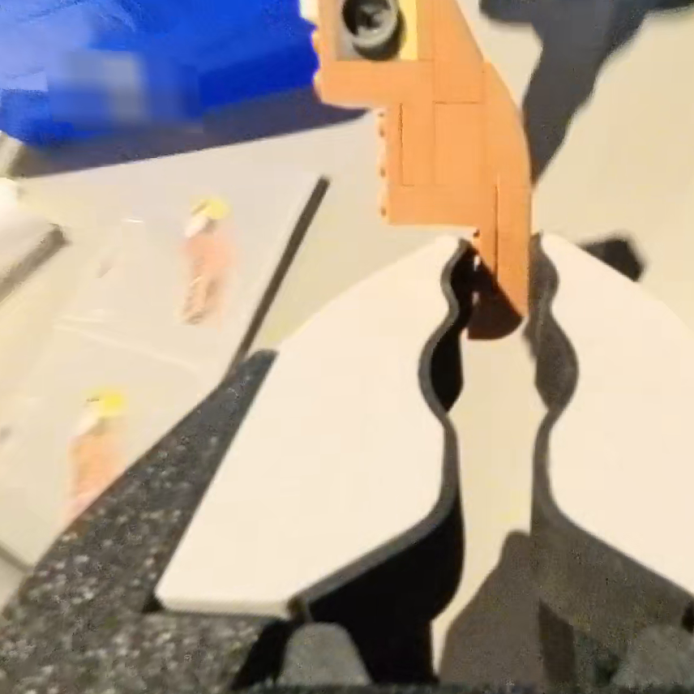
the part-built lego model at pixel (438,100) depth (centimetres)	12.2
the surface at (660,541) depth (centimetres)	6.4
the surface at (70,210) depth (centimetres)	40.5
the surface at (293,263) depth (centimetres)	27.9
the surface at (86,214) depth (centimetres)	39.2
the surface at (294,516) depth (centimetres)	7.5
